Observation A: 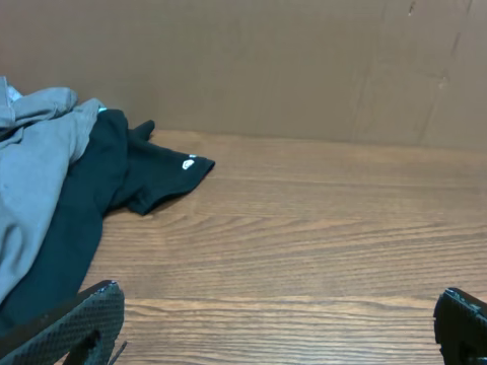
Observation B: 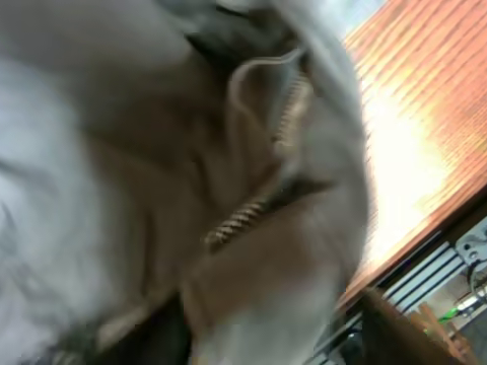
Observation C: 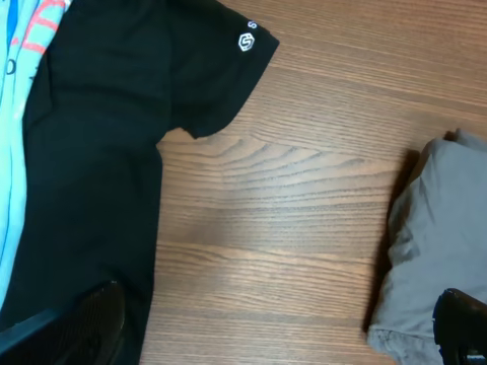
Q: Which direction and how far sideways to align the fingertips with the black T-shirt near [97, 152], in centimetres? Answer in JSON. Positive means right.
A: {"right_cm": -17}
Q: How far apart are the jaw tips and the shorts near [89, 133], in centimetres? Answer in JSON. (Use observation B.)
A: {"answer_cm": 16}
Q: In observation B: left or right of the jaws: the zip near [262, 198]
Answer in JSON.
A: {"answer": "left"}
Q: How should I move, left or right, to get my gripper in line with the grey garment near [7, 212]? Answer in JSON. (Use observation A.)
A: {"answer": "left"}
